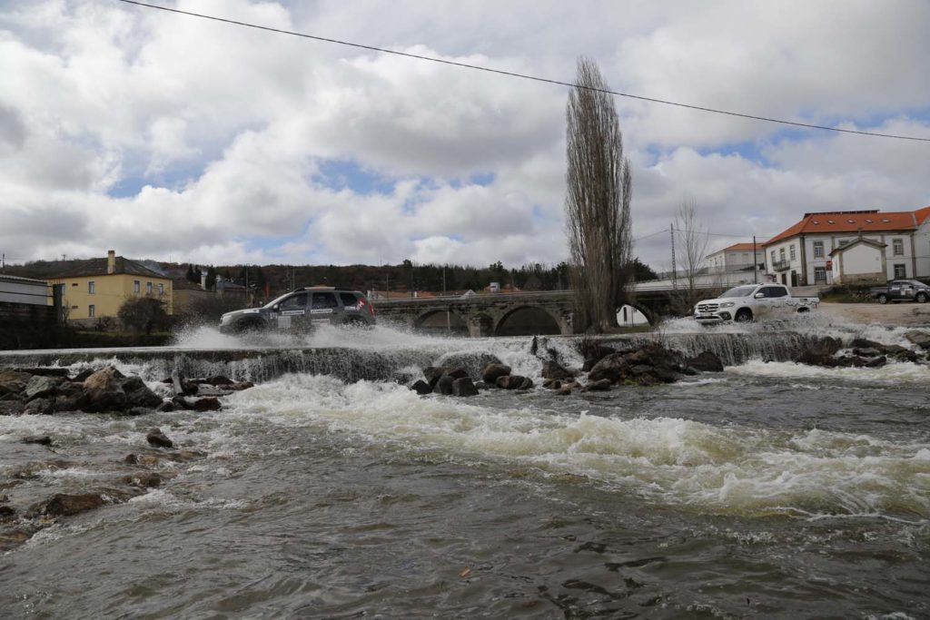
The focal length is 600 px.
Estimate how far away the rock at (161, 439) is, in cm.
797.7
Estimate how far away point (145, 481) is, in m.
5.91
